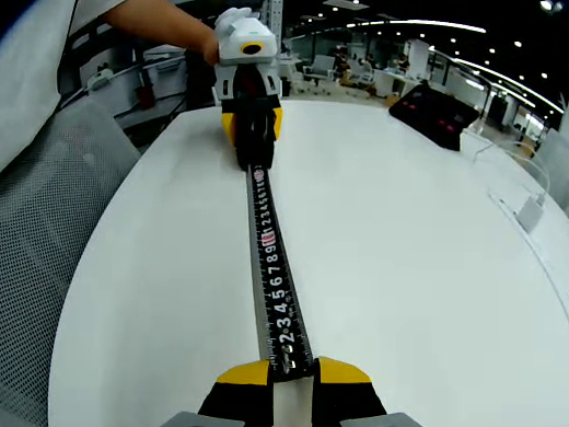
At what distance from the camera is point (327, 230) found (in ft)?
0.676

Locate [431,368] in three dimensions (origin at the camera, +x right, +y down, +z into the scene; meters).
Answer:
(0.095, 0.097, 0.102)

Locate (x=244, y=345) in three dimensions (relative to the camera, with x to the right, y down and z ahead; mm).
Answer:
(-25, 80, 124)

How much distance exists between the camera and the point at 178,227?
20.7 cm

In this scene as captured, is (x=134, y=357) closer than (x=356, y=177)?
Yes

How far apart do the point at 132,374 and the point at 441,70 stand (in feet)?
20.811

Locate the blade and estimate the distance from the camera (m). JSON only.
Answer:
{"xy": [271, 284], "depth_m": 0.152}

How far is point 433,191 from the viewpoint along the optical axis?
0.267m

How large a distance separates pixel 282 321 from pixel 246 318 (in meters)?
0.027

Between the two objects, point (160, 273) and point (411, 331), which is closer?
point (411, 331)

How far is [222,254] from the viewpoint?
182mm

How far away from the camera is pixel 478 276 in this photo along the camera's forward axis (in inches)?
6.28

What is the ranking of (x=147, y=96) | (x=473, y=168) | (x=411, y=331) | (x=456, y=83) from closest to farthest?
(x=411, y=331), (x=473, y=168), (x=147, y=96), (x=456, y=83)

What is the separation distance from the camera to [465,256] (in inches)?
7.06

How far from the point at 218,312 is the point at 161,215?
13.3 cm

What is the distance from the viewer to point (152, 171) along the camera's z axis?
11.74 inches

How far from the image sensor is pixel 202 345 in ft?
0.398

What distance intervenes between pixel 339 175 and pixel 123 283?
10.26 inches
